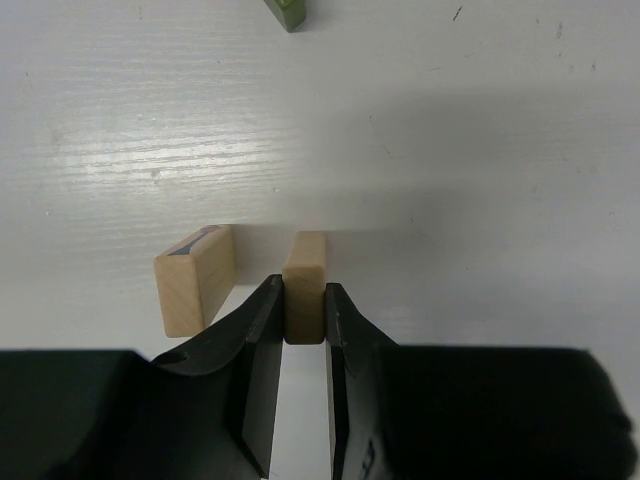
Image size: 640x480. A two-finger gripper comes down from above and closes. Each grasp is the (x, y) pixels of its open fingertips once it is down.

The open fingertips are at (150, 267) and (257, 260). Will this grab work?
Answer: Yes

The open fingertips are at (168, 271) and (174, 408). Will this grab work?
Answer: No

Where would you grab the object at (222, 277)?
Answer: [[152, 282], [256, 271]]

